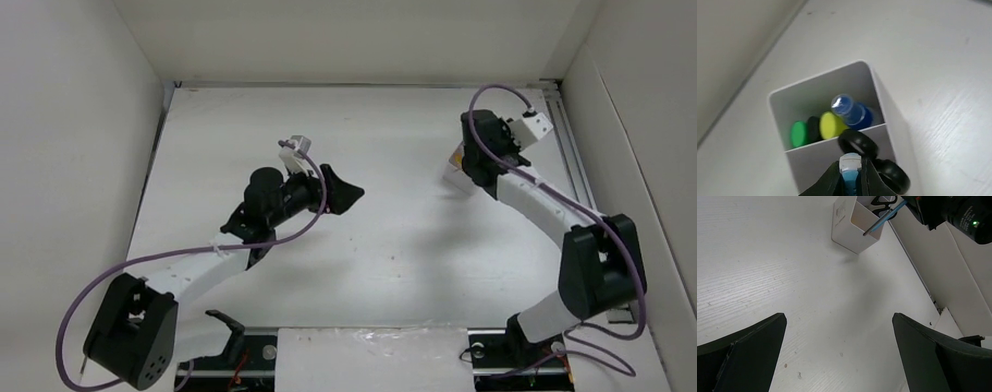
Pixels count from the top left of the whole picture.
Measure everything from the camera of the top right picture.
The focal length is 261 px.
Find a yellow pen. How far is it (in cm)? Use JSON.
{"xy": [830, 124], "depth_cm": 22.0}
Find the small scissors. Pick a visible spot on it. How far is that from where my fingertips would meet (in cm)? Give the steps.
Where the fingertips would meet: pixel (853, 166), depth ≈ 14.9 cm
Small scissors: pixel (860, 145), depth ≈ 17.1 cm
Ahead = object depth - fingertip depth = 17.1 - 14.9 = 2.2 cm
Right of the fingertips ≈ 0.4 cm
Down from the fingertips ≈ -1.1 cm
Distance = sqrt(ahead^2 + right^2 + down^2) = sqrt(2.2^2 + 0.4^2 + (-1.1)^2) = 2.5 cm
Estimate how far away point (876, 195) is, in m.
0.093
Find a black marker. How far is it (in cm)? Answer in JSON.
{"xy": [813, 128], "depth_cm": 22.8}
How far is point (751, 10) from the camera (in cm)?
40.4
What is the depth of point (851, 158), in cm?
13.7
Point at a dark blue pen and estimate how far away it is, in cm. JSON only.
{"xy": [850, 109], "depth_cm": 19.4}
